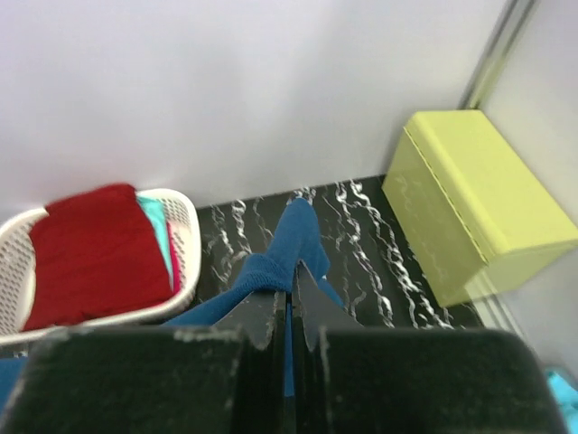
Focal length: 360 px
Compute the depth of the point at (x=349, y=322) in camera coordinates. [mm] 81
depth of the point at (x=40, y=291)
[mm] 596
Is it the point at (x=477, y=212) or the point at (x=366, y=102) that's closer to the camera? point at (x=477, y=212)
